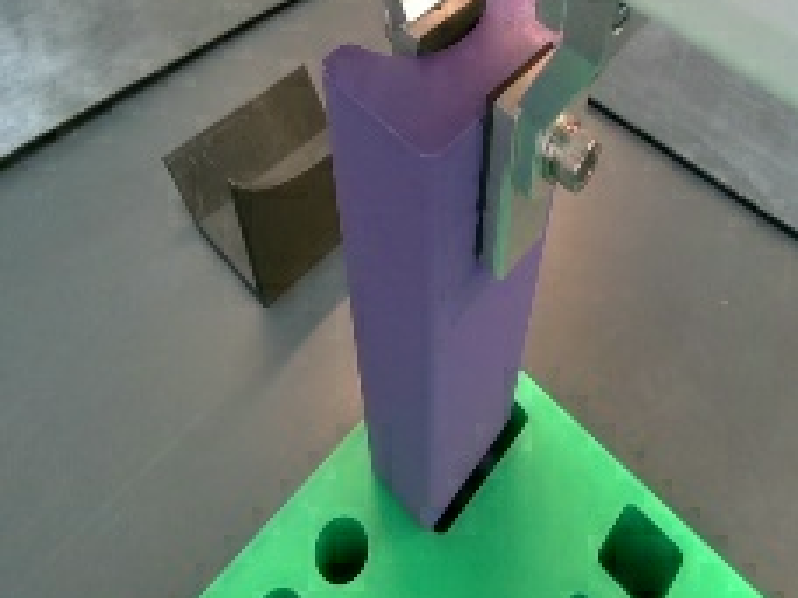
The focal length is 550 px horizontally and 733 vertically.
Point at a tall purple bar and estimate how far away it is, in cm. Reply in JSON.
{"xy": [439, 340], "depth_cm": 15.2}
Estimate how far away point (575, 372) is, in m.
0.33
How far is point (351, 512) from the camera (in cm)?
23.0
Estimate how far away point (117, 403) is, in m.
0.31
